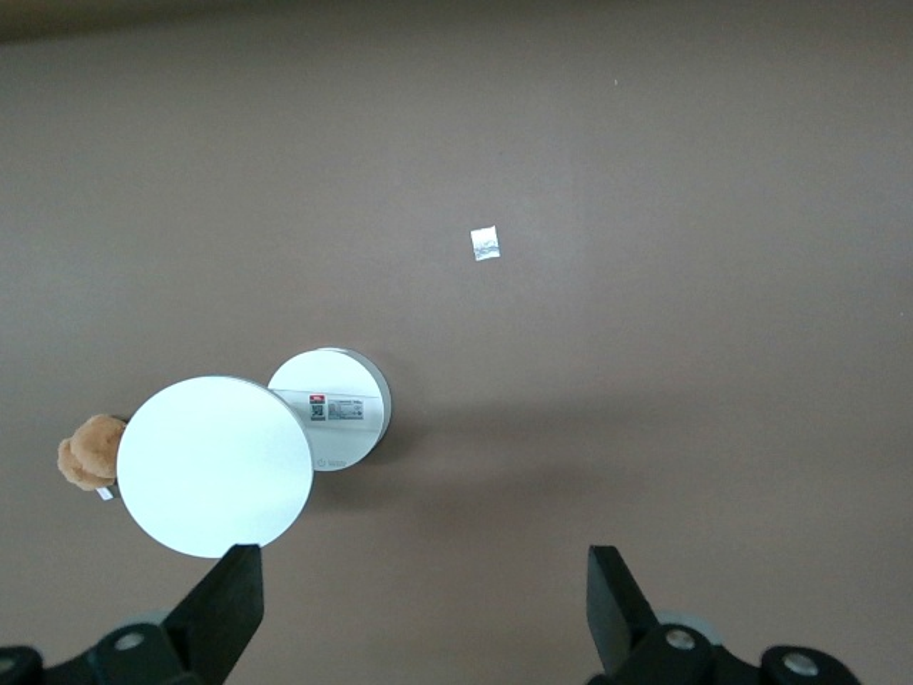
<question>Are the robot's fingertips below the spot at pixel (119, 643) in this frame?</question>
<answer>no</answer>
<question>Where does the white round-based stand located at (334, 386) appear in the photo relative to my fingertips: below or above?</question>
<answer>above</answer>
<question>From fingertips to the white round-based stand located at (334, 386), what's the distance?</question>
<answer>0.382 m</answer>
